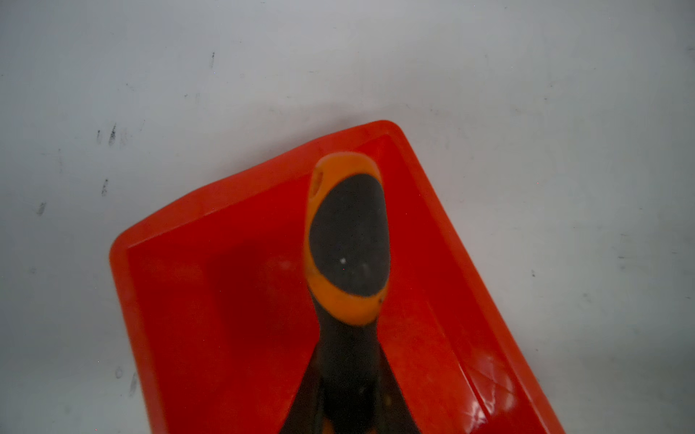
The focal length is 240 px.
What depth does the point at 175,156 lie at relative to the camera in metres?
0.173

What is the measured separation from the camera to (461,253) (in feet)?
0.337

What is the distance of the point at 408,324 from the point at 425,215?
7.1 centimetres

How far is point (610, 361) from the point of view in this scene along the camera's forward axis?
0.489ft

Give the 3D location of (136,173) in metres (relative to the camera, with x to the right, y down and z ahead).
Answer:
(-0.145, -0.025, 0.169)

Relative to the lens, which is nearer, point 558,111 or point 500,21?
point 558,111

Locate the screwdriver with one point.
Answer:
[348,241]

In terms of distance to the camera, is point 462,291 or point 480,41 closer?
point 462,291

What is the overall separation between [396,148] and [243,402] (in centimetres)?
15.0

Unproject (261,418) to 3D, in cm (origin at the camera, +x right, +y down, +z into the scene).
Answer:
(-4.6, 10.6, 13.4)

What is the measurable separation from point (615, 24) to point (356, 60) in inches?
9.22

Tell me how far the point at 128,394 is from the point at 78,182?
133mm

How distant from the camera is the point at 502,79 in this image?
197 mm

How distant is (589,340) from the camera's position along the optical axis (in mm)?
151

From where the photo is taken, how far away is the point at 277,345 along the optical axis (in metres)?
0.143

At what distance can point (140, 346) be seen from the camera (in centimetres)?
8.9

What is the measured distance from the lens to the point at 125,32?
0.648 feet

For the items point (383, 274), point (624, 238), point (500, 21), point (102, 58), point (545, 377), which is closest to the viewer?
point (383, 274)

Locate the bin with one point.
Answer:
[180,319]
